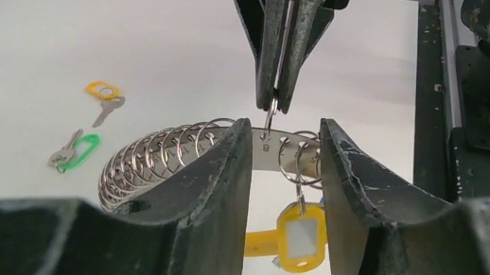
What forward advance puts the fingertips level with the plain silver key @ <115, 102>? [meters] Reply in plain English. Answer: The approach depth from the fingertips to the plain silver key @ <115, 102> is about 0.202 meters.
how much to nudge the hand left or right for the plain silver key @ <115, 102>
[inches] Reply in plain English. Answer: In the left-right direction, the plain silver key @ <115, 102> is displaced from the claw by 7.9 inches to the left.
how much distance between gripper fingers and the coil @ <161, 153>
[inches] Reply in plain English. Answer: The distance separating the coil @ <161, 153> from the fingertips is 2.3 inches.
